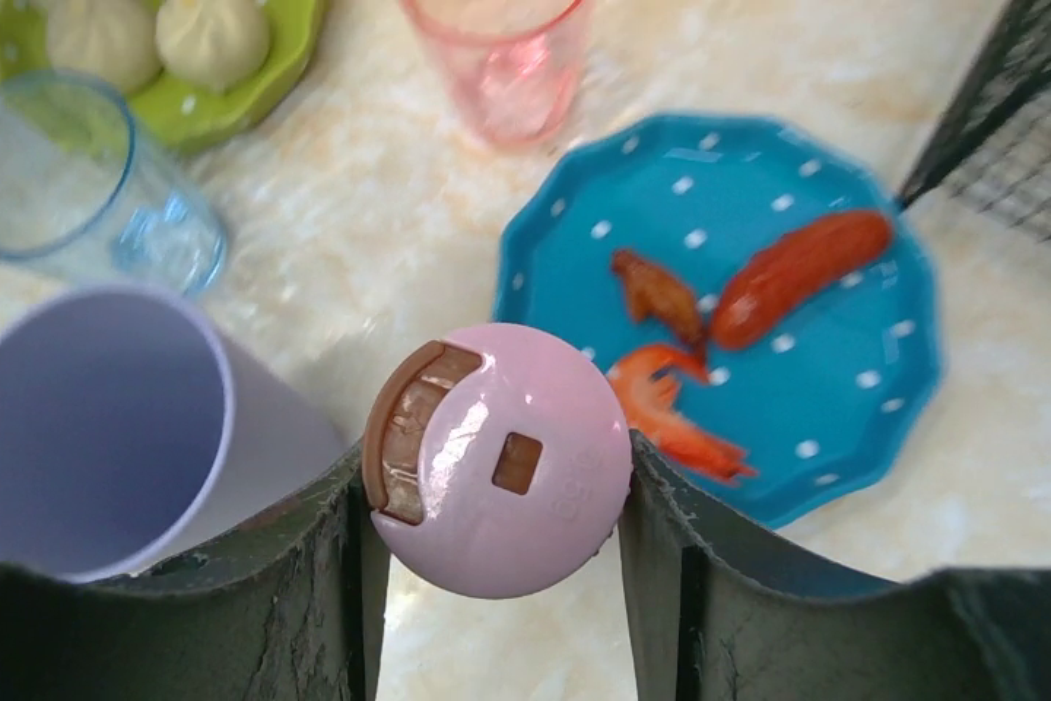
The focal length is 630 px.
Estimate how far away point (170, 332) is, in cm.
20.7
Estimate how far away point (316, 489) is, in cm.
10.6
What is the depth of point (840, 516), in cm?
27.5
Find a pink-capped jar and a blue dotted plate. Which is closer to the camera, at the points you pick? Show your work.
Pink-capped jar: pixel (498, 468), depth ≈ 10.4 cm
Blue dotted plate: pixel (692, 189), depth ≈ 31.1 cm
Comparison: 10.4 < 31.1
Closer: pink-capped jar
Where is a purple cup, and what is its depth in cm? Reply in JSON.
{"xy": [129, 437], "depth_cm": 23.5}
